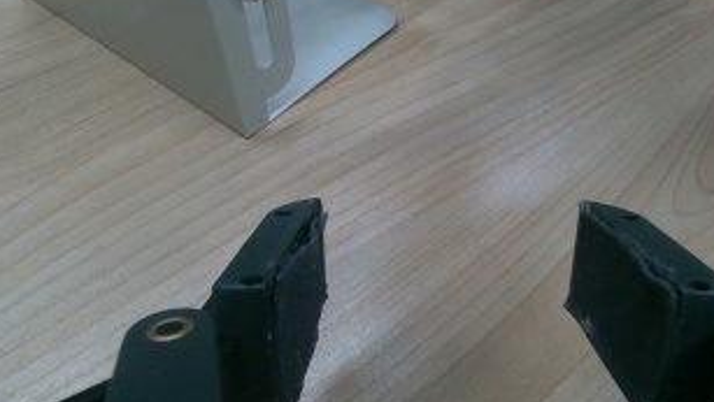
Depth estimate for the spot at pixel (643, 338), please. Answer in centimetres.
Its depth is about 7.2 cm.

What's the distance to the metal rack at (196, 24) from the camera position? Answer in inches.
Approximately 5.9 in.

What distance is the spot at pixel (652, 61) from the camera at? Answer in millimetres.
I'd say 190 mm.

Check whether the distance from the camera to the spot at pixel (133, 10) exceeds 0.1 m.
yes

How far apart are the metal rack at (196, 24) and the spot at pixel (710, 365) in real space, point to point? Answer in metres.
It's about 0.148 m.

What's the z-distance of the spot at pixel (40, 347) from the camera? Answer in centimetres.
Roughly 12.7 cm.

